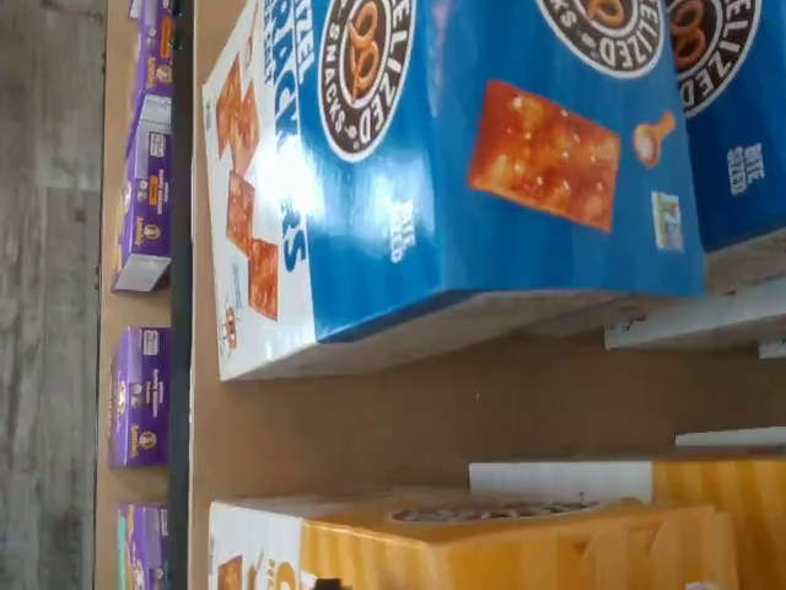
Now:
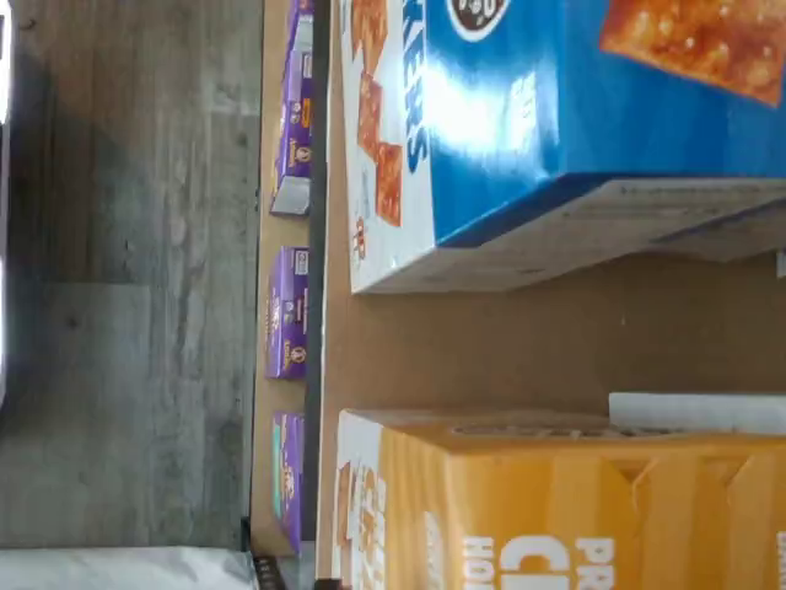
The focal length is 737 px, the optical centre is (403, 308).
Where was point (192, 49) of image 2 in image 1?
[25, 124]
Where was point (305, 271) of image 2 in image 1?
[154, 351]
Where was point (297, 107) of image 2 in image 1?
[144, 185]
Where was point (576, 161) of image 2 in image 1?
[454, 278]
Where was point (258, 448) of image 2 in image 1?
[101, 543]
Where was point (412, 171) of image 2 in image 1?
[289, 269]
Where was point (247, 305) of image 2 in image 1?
[86, 389]
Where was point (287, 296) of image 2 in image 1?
[135, 378]
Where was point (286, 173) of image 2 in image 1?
[132, 251]
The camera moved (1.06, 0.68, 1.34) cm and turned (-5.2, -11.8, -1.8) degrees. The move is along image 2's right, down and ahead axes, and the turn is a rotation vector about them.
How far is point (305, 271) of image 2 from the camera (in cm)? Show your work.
Match in image 1: (154, 351)
Lens distortion: small
Without the rotation = (154, 351) rotated by (5.2, 11.8, 1.8) degrees = (314, 278)
Shift in x = 314 - 305 = 9 px, too small to triangulate
Depth ≈ 78.0 cm
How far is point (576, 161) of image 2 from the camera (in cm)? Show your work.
Match in image 1: (454, 278)
Lens distortion: small
Without the rotation = (454, 278) rotated by (5.2, 11.8, 1.8) degrees = (614, 212)
Shift in y = 212 - 161 = 51 px
Pixels from centre = 212 - 308 = -96 px
Depth = (focal length · move down - pixels from centre · move ahead) / shift = (737 · 0.68 - (-96) · 1.34) / 51 = (501.16 - (-128.64)) / 51 = 629.8 / 51 = 12.3 cm
